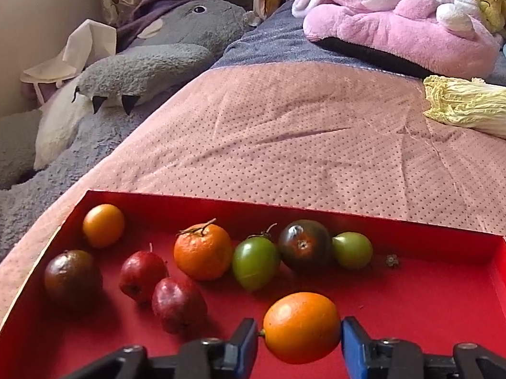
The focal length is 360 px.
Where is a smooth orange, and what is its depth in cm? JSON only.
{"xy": [301, 328], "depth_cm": 13.8}
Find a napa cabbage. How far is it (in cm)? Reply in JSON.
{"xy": [493, 110], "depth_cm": 42.4}
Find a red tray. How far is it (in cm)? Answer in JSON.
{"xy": [435, 242], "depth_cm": 26.5}
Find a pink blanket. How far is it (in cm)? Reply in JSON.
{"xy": [292, 137], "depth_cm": 36.7}
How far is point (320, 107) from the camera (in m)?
0.424
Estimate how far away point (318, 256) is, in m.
0.229
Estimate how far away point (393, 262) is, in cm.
26.3
